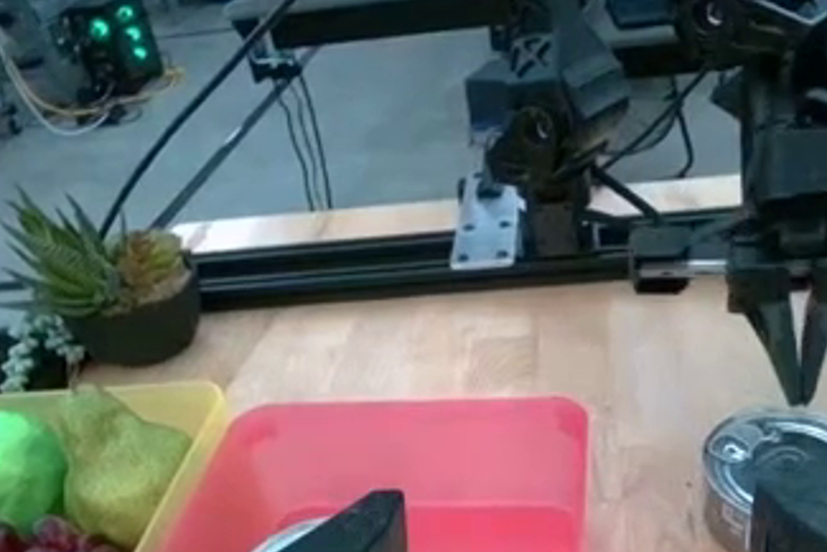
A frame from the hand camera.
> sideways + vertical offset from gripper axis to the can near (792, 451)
133 millimeters right / 120 millimeters down
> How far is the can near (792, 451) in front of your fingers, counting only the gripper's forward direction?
roughly 269 millimeters
